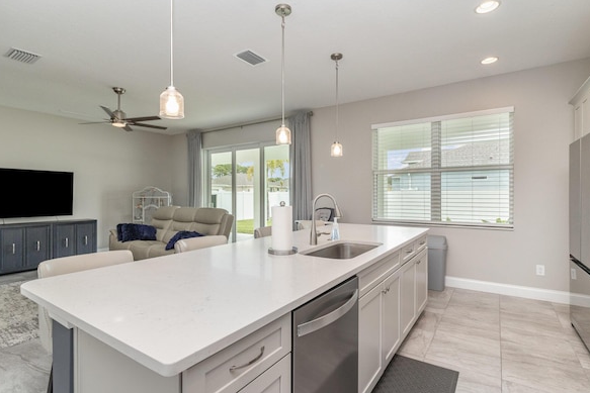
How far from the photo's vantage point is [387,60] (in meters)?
3.38

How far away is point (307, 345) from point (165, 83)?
4015 millimetres

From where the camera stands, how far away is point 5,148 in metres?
5.18

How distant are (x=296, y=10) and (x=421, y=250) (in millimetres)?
2380

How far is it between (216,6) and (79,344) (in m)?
2.44

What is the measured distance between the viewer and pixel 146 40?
9.72 ft

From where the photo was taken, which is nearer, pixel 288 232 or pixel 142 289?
pixel 142 289

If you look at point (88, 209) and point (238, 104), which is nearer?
point (238, 104)

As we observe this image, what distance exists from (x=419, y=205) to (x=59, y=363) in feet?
13.9

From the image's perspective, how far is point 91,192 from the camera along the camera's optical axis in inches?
245

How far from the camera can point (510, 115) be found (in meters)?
3.76

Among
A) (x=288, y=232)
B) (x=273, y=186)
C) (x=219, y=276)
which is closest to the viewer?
(x=219, y=276)

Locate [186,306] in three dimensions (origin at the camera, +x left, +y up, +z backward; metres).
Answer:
(0.37, -0.38, -1.06)

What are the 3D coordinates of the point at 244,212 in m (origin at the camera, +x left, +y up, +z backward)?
(1.09, -0.35, -6.58)

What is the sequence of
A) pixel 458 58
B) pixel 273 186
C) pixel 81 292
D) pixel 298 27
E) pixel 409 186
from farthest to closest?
pixel 273 186 > pixel 409 186 > pixel 458 58 > pixel 298 27 > pixel 81 292

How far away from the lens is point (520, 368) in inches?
86.4

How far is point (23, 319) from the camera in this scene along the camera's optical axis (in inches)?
120

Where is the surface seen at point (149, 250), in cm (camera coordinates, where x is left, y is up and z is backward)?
(210, -77, -441)

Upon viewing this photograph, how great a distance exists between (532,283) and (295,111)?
13.9 ft

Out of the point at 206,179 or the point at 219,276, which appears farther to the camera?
the point at 206,179

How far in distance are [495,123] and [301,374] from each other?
159 inches

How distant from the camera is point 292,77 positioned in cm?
389

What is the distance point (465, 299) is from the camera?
11.8 feet
